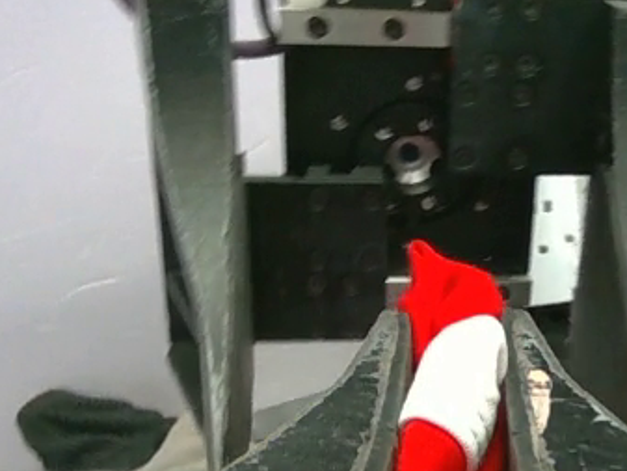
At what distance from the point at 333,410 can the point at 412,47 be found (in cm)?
14.9

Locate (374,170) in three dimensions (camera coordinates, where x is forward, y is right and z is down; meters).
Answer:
(0.228, 0.018, -0.018)

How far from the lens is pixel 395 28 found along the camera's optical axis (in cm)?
21.6

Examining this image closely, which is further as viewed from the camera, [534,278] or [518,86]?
[534,278]

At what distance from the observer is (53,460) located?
0.81m

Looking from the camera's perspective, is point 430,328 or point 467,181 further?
point 467,181

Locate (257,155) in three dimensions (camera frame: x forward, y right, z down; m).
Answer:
(0.807, -0.051, -0.078)

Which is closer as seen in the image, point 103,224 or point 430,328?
point 430,328

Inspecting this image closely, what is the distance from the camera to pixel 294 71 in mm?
227

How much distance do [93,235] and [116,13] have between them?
215mm

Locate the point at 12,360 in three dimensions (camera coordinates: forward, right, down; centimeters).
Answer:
(88.7, -29.8, 12.6)

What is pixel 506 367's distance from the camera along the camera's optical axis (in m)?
0.11

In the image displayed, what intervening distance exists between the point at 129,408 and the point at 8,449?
0.17m

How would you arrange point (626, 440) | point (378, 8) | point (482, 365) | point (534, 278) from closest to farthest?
point (626, 440) → point (482, 365) → point (378, 8) → point (534, 278)

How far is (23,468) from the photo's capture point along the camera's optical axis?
92.6cm

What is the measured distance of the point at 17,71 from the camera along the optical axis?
794mm

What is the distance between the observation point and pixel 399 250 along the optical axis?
0.24 meters

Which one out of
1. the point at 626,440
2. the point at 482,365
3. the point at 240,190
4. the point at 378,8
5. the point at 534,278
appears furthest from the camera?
the point at 534,278

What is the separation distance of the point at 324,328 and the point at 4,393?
74.6cm

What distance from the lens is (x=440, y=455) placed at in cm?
9.7

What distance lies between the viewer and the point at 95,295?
0.86m

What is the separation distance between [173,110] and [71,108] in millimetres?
642
